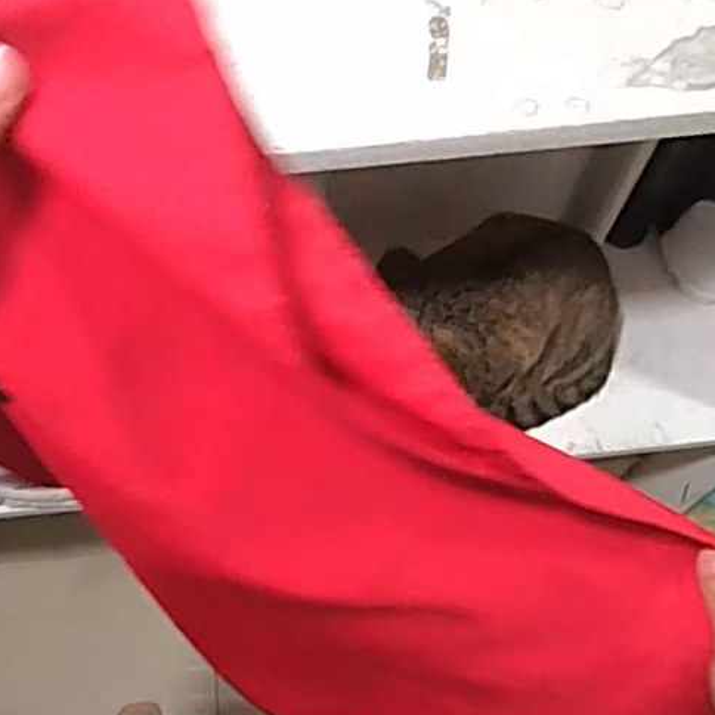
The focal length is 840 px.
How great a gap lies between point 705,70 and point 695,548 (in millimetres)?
272

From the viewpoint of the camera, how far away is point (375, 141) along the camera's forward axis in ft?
1.580

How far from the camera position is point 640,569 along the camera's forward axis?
413mm

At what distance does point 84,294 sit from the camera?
0.283m

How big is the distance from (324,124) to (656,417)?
2.016 feet

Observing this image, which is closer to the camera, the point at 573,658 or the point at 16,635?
the point at 573,658

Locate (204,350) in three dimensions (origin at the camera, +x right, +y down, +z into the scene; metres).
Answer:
(-0.058, -0.002, 0.312)

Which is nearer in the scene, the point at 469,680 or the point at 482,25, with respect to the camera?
the point at 469,680

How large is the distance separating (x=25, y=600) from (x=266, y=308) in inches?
51.15

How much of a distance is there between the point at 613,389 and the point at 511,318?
0.700 feet

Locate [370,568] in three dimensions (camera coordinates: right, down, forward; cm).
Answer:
(0.5, 9.9, 38.7)

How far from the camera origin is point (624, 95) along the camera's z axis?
0.505m

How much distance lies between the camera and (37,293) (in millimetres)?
271

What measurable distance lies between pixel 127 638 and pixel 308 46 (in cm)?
112.7

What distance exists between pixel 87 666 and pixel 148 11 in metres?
1.321

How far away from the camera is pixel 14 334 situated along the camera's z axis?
0.893ft

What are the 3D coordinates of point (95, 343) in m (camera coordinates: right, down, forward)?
(-0.093, -0.004, 0.291)

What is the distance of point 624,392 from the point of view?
3.186ft

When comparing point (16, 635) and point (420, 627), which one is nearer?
point (420, 627)

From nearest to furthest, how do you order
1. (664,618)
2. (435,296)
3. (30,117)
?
(30,117), (664,618), (435,296)

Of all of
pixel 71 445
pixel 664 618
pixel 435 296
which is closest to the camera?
pixel 71 445

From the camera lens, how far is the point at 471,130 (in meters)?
0.485

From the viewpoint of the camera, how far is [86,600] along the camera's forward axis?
4.482ft
